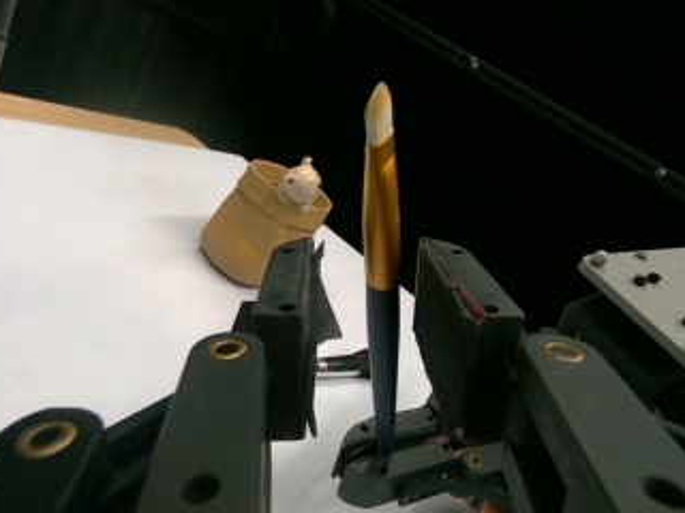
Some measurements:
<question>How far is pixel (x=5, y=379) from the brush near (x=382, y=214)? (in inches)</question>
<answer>7.1 inches</answer>
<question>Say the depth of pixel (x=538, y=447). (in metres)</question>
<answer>0.069 metres</answer>
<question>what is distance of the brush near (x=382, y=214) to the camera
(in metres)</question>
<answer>0.096 metres</answer>
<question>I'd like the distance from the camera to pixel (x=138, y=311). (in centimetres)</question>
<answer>26.3 centimetres</answer>
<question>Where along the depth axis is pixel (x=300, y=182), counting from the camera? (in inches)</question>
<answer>12.3 inches</answer>
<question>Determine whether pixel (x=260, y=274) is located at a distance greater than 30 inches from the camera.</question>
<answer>no</answer>
